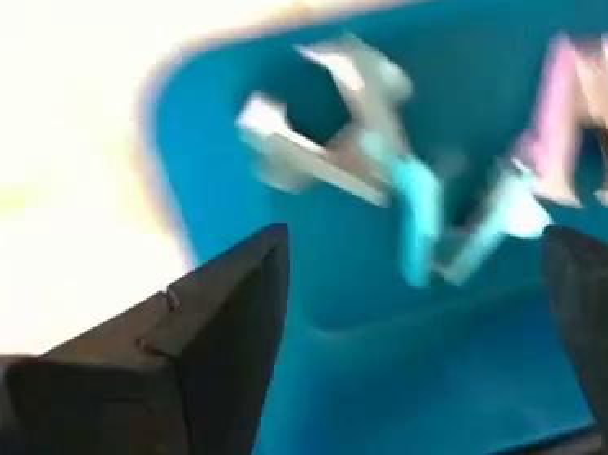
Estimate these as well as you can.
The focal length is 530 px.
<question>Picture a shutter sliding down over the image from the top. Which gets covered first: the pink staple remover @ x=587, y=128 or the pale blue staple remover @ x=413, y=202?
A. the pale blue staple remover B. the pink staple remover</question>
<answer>B</answer>
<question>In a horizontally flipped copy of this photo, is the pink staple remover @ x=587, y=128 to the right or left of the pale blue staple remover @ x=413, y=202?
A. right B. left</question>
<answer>B</answer>
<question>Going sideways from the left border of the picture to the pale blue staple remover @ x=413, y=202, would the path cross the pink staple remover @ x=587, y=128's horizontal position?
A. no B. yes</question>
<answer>A</answer>
